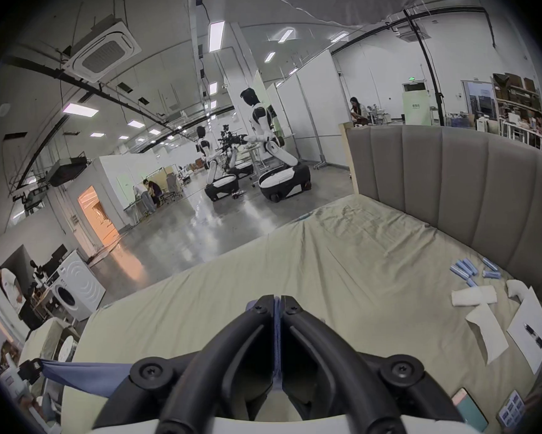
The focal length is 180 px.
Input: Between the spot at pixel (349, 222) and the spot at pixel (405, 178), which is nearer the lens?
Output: The spot at pixel (405, 178).
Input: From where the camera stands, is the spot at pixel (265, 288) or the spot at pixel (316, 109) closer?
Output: It's the spot at pixel (265, 288).
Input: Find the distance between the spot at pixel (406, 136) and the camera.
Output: It's roughly 45.3 centimeters from the lens.
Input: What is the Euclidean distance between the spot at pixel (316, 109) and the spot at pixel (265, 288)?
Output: About 294.0 centimeters apart.
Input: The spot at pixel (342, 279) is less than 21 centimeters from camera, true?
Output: No.
